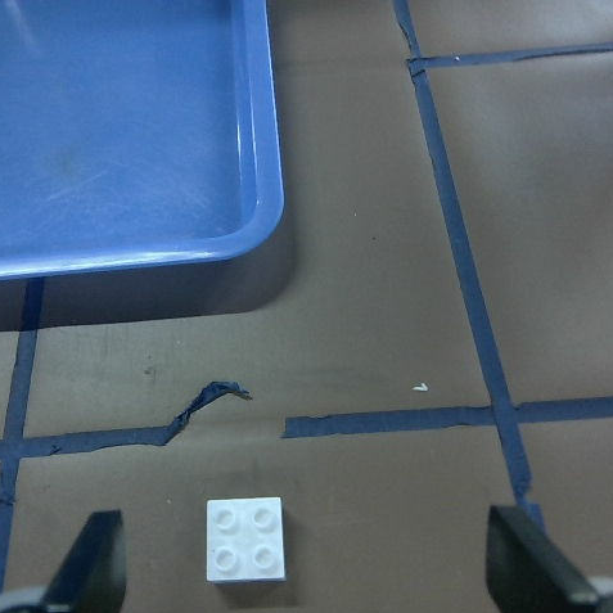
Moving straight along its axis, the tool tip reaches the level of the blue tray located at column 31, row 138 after 20.7 centimeters.
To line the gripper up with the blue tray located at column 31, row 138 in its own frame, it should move 14.6 centimeters to the left and 13.6 centimeters up.
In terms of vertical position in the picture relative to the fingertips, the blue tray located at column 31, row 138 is further up.
